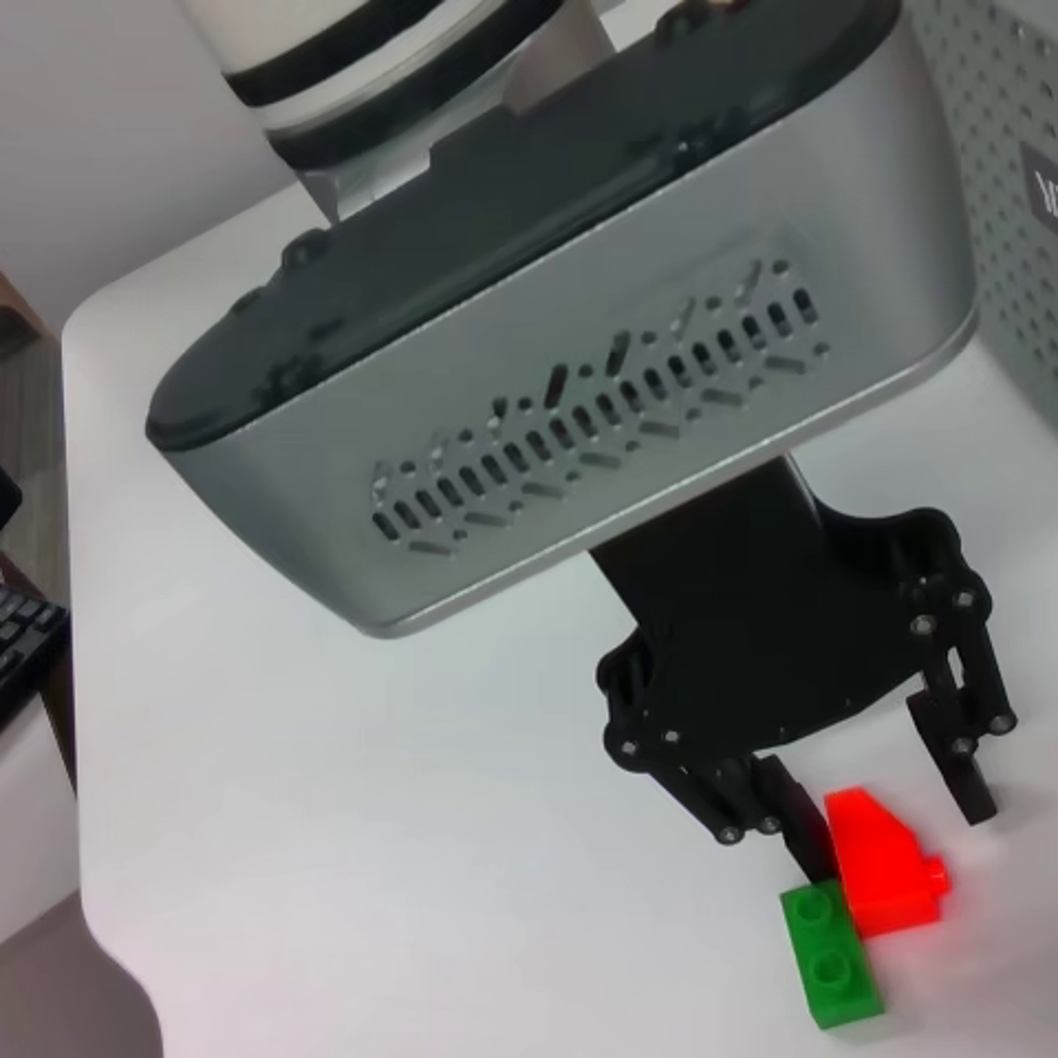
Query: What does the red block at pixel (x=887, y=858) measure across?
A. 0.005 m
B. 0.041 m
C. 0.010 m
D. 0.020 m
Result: D.
